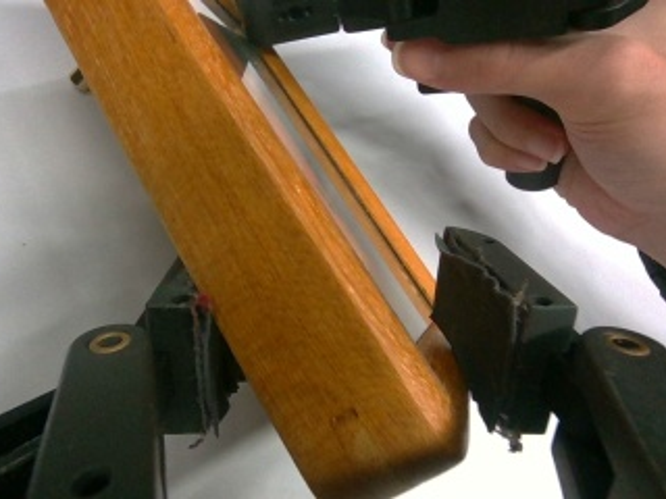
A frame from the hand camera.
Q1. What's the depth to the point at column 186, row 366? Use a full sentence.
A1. The scene depth at the point at column 186, row 366 is 73 mm.

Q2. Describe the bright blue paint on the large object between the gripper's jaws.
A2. The object isn't painted bright blue; it has an orange-brown wood finish.

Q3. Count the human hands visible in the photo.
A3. There is one human hand visible.

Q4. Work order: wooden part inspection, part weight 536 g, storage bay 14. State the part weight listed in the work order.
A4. 536 g

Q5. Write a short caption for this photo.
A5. Gripper jaws around a wooden object

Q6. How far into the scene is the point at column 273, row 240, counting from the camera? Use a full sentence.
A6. The point at column 273, row 240 has a depth from the camera of 75 mm.

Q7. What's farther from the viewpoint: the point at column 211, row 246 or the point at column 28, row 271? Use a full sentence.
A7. For the point at column 211, row 246 versus the point at column 28, row 271, the deeper object is the point at column 28, row 271.

